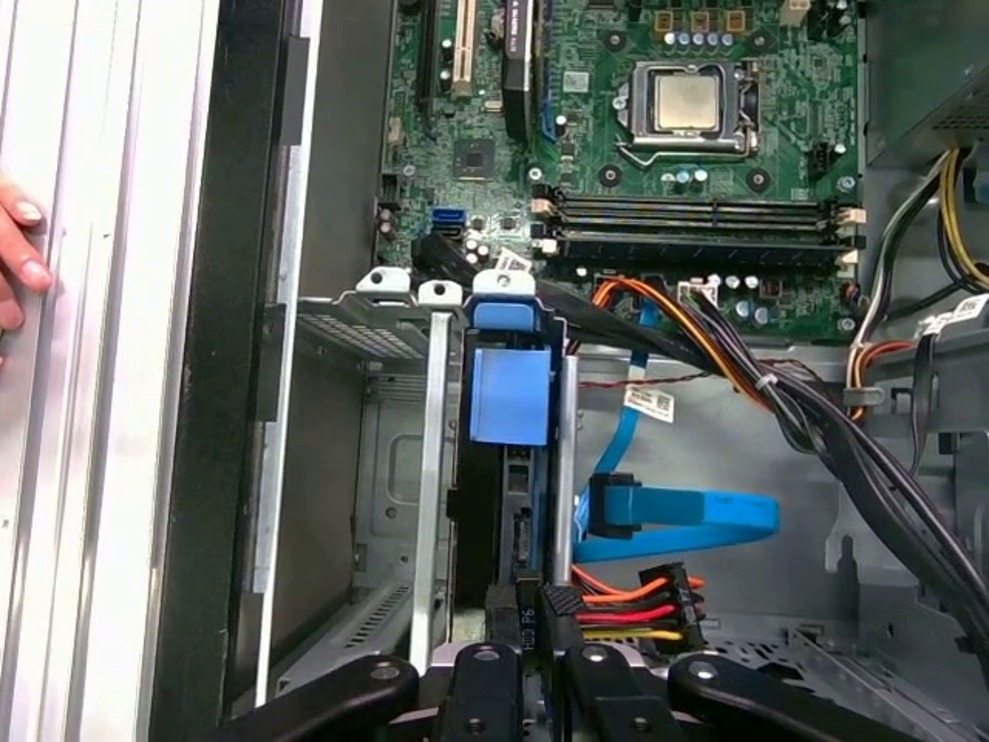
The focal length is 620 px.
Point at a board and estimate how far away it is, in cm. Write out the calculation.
Position in the image: (808, 78)
Edges: (385, 146), (856, 146)
Span in the image = 856 - 385 = 471 px
Physical span ≈ 24.5 cm
Depth = focal length * physical span / span in the image = 620 * 24.5 / 471 = 32.3 cm
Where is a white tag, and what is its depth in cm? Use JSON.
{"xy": [654, 402], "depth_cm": 26.6}
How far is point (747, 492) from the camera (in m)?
0.322
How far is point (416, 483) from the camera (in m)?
0.322
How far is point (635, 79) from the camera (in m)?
0.318
